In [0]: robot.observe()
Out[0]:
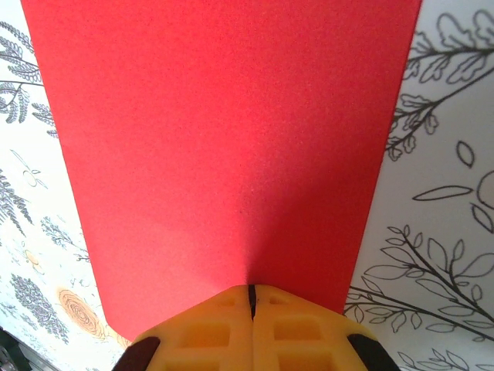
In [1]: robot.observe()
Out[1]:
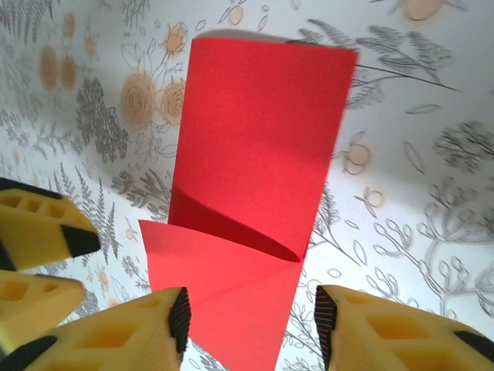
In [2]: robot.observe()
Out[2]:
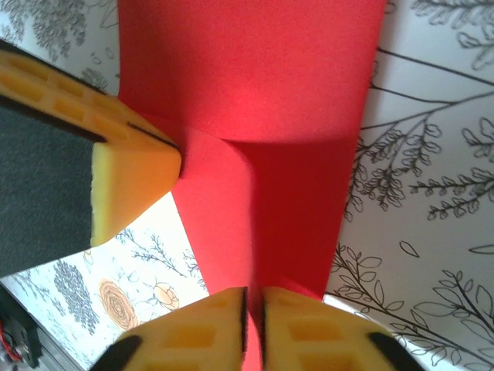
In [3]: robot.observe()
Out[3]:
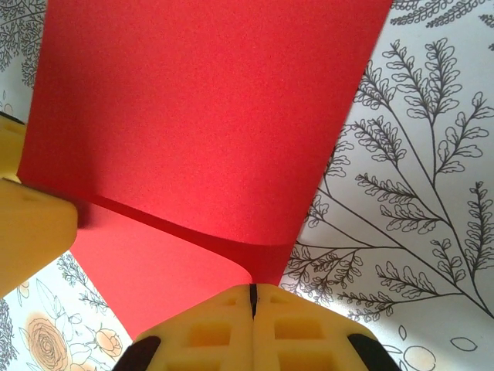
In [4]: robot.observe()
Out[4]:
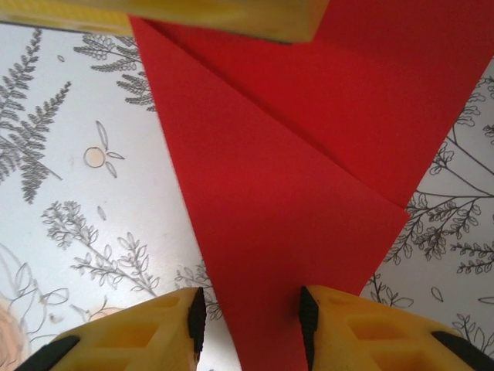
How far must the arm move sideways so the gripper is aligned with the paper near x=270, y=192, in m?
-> Right 0.006 m.
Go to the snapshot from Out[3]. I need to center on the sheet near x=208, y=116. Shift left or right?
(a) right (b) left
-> (b)
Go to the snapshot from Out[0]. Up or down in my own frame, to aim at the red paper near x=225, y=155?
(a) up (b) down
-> (a)
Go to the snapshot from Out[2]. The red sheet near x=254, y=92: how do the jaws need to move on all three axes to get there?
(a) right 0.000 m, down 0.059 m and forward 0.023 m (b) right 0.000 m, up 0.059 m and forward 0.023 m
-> (b)
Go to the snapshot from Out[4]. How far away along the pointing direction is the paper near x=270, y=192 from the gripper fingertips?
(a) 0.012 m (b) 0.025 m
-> (b)
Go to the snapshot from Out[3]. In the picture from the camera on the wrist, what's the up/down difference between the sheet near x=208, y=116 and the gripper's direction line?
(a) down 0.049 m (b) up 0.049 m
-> (b)
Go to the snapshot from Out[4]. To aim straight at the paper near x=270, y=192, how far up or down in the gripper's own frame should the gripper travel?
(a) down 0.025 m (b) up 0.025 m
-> (b)
